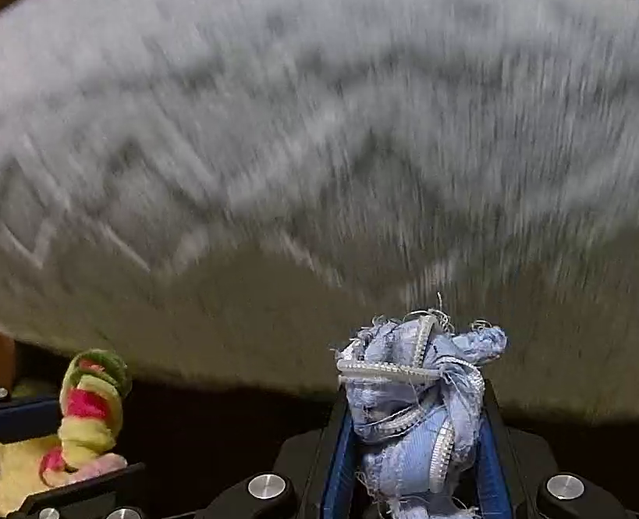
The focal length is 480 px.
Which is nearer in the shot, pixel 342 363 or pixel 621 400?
pixel 342 363

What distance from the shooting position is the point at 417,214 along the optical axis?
0.473ft

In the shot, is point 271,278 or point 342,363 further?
point 271,278

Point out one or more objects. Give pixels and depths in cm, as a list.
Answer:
- crumpled light blue cloth scrap (424, 454): 9.5 cm
- grey blanket-covered bed (451, 118): 13.3 cm

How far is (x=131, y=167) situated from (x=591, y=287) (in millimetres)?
177

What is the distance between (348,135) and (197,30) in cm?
8.7

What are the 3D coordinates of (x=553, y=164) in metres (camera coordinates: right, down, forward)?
(0.066, -0.028, 0.124)

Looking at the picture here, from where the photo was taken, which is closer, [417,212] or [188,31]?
[417,212]

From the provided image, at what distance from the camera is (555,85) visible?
4.76 inches

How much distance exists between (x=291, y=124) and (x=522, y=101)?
7.3cm

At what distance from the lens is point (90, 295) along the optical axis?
238mm

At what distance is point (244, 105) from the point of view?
16.0 cm

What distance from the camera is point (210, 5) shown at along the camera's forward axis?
0.617 feet

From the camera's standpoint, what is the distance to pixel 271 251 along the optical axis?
0.565ft

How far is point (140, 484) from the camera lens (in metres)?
0.150

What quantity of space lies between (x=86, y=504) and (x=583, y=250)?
180 mm

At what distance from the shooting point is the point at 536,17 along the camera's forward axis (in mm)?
124

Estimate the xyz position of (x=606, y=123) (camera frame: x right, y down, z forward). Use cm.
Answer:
(8.0, -4.0, 11.6)
